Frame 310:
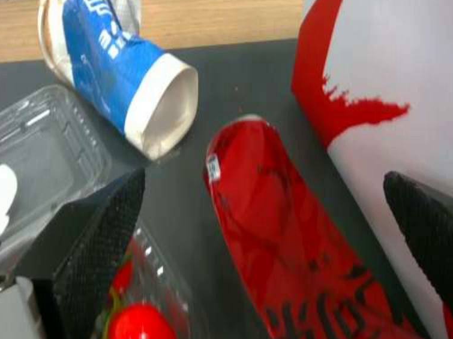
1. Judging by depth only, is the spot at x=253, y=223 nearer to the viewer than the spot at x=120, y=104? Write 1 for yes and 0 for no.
1
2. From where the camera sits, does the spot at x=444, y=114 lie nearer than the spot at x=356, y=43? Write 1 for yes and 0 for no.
1
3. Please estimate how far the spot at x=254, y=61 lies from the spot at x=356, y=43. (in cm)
About 16.7 centimeters.
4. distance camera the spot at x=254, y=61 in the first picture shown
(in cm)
About 30.5 centimeters.
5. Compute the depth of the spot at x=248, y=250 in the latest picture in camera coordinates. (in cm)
Looks like 13.4 centimeters.
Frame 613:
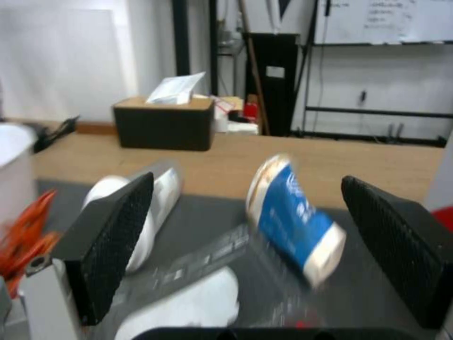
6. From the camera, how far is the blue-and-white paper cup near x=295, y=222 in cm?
Roughly 25.8 centimeters from the viewpoint.
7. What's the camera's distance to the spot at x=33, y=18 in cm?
Close to 59.1 centimeters.
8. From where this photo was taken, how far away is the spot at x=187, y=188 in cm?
That's 42.8 centimeters.
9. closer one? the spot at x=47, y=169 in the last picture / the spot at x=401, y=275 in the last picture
The spot at x=401, y=275 in the last picture.
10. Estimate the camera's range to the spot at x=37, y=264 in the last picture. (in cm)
I'd say 6.7 centimeters.
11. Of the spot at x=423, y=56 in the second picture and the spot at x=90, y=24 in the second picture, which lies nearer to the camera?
It looks like the spot at x=90, y=24 in the second picture is nearer.
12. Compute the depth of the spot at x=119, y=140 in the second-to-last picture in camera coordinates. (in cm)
Around 23.8 centimeters.
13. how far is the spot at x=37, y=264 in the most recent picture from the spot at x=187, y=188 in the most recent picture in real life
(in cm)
Roughly 36.2 centimeters in a straight line.
